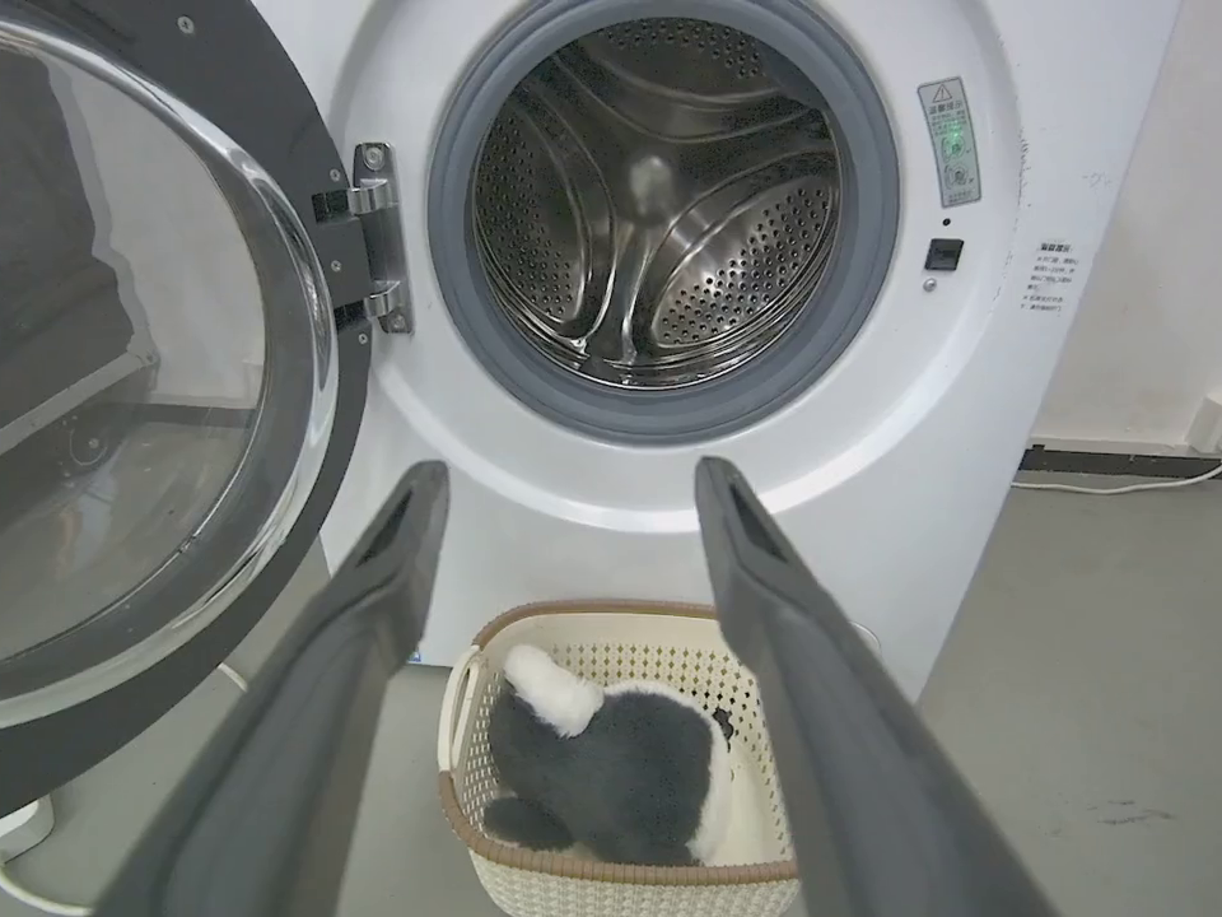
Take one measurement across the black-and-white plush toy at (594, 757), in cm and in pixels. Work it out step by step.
Actual size ≈ 20.7 cm
Opposite edges: (489, 740), (729, 780)
Size in the image = √((729 − 489)² + (780 − 740)²) = 243 px
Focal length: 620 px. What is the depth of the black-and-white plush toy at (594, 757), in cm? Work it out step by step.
Depth = focal length × actual size ÷ size in the image = 620 × 20.7 ÷ 243 = 52.8 cm
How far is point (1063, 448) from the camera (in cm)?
103.3
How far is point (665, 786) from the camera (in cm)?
47.4
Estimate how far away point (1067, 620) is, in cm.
77.3
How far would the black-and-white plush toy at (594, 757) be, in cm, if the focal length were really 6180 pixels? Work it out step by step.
Depth = focal length × actual size ÷ size in the image = 6180 × 20.7 ÷ 243 = 526.4 cm
